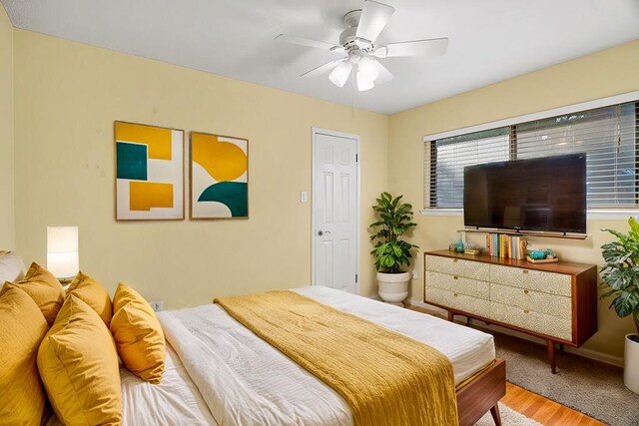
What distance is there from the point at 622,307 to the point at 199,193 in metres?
3.48

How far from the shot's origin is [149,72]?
2922mm

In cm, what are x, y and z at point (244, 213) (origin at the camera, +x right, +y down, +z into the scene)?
(-79, 1, 345)

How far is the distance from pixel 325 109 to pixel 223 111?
132 centimetres

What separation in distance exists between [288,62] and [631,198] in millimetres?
3087

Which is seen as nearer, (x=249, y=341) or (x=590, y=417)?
(x=249, y=341)

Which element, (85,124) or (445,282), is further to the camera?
(445,282)

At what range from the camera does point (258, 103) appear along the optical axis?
3553mm

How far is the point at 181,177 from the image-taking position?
3.07m

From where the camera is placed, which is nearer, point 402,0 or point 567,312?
point 402,0

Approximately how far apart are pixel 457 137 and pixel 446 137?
125 millimetres

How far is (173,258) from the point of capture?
3.06 m

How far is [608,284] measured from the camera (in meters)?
2.36

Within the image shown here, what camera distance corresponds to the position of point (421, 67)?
308 centimetres

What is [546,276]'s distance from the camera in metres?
2.64

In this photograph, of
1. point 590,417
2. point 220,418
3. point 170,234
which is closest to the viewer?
point 220,418

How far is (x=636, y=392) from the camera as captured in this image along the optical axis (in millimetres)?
2285

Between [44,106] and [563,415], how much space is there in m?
4.23

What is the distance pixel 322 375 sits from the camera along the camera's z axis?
4.45ft

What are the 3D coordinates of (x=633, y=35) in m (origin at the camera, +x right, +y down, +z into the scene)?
(2.41, -1.36, 2.52)

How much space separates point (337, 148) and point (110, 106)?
2451 mm

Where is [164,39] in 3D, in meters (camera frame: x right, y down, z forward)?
(-1.22, -1.37, 2.59)

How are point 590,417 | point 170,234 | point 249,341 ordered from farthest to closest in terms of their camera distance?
point 170,234
point 590,417
point 249,341
